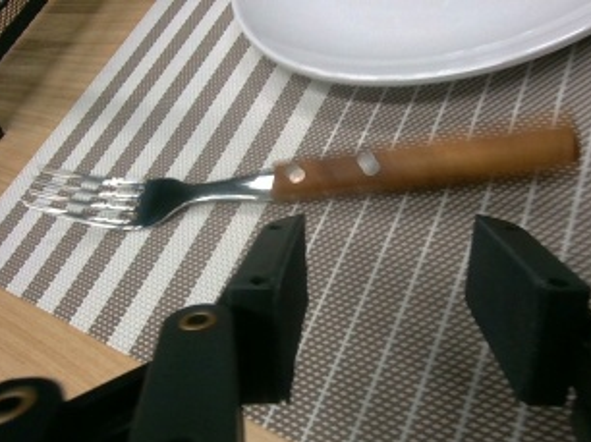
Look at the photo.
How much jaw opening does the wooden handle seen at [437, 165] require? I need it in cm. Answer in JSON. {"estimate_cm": 1.3}
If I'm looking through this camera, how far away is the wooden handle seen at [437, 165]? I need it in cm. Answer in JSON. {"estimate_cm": 13.2}
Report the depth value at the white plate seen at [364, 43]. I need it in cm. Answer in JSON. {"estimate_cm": 17.4}
